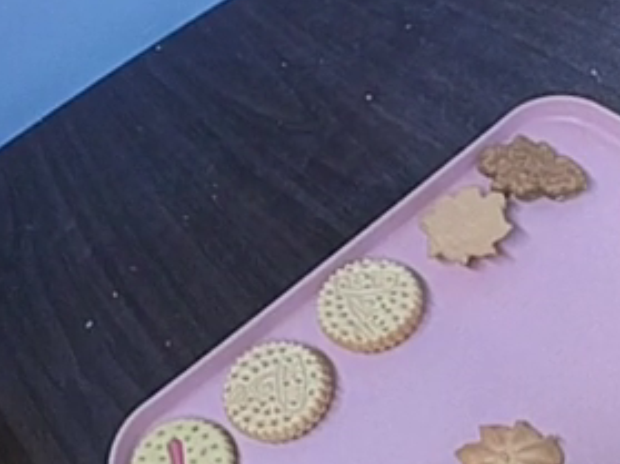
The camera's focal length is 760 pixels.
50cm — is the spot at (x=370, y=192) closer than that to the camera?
Yes.
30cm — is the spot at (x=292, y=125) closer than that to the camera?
No.
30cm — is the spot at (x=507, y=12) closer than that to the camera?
No.
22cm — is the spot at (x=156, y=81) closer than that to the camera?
No.
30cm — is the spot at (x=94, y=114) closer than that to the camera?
No.
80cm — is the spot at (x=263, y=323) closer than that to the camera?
Yes.
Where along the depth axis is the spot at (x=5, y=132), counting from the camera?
Approximately 58.6cm.
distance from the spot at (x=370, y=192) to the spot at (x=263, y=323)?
Approximately 9.6cm.
